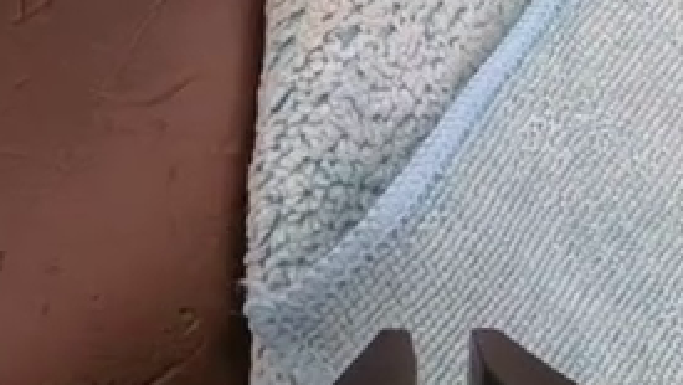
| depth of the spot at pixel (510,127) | 14cm |
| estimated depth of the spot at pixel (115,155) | 13cm |
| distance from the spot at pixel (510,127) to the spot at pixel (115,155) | 7cm |
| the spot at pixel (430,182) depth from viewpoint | 14cm |
